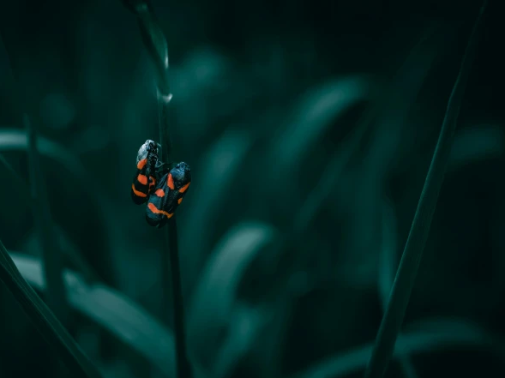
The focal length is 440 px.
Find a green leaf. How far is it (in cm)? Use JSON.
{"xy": [409, 255], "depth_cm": 5.5}
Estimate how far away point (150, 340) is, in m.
0.086
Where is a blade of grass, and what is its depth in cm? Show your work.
Location: (46, 231)
Endpoints: (26, 115), (67, 327)
Size in pixels = √((67 - 26)² + (327 - 115)²) = 216 px
Actual size ≈ 3.7 cm
Depth = focal length × actual size / size in pixels = 440 × 3.7 / 216 = 7.5 cm
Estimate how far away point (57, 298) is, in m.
0.078
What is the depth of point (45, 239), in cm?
7.5
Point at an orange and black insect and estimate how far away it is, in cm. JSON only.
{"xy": [168, 195], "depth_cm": 5.9}
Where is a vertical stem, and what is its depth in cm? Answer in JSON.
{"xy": [175, 282], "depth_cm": 5.8}
